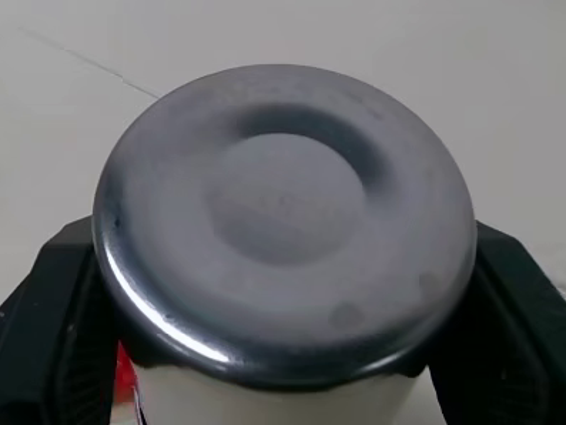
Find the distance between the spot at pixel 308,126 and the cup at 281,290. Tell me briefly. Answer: Approximately 24 mm.
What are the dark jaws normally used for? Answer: They are normally used for gripping and holding objects.
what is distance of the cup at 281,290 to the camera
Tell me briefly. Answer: 63 mm or so.
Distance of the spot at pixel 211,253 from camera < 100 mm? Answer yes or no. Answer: yes
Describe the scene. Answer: A round, shiny metal object with a circular dent in its middle fills the center of the view, with a pale shape beneath it. Dark gripper jaws are on either side, and a bit of red shows at the lower left. The background is a plain, pale surface with a thin dark line at the upper left.
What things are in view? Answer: A round silver metal object, a pale shape under it, two dark gripper jaws, a small bit of something red and a pale surface are in view.
